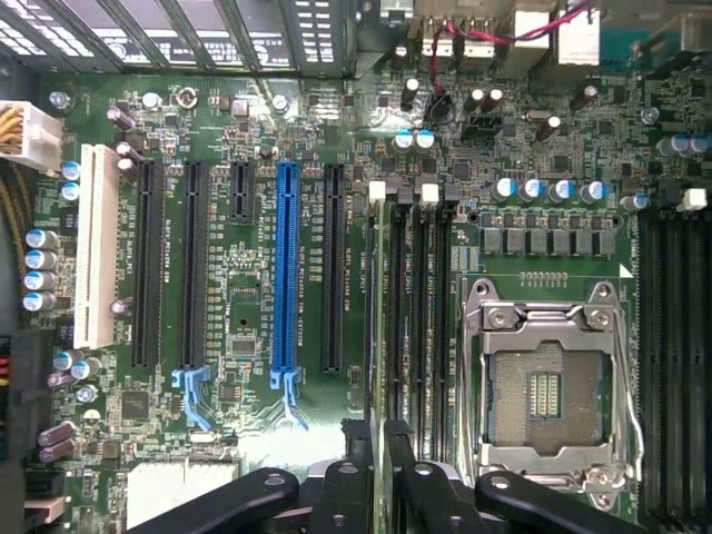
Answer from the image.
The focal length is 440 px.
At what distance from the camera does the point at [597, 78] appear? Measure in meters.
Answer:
0.202m or so.
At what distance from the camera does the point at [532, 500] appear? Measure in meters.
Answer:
I'd say 0.087m.
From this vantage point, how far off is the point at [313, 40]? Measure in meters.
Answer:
Maybe 0.171m.
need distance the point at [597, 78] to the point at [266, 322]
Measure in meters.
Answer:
Somewhere around 0.190m.
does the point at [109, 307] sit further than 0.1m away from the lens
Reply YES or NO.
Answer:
YES
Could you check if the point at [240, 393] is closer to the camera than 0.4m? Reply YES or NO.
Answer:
YES
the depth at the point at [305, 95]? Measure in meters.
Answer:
Around 0.200m.
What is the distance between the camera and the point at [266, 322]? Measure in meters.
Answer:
0.196m.
